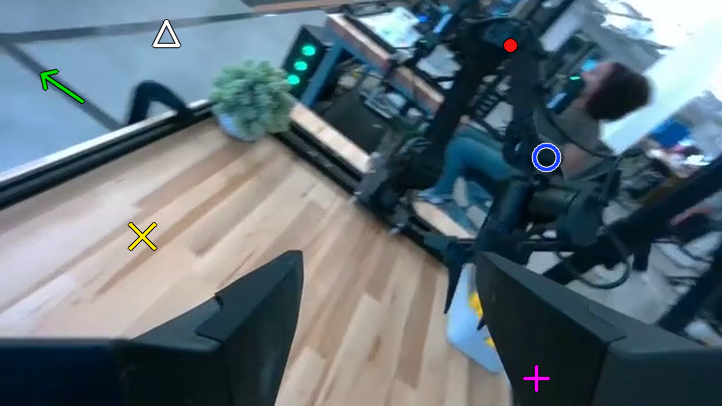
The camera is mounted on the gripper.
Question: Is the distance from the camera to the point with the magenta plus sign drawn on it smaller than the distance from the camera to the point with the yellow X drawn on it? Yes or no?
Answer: yes

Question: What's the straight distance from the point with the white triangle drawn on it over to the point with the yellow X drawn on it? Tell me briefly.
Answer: roughly 2398 millimeters

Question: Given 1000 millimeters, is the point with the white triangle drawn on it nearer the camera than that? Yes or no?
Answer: no

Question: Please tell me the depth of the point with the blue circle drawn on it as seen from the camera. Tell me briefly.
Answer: 575 millimeters, roughly.

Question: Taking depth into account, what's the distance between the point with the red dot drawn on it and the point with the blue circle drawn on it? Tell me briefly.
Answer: 197 millimeters or so.

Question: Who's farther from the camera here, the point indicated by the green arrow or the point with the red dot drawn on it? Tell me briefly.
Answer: That would be the point indicated by the green arrow.

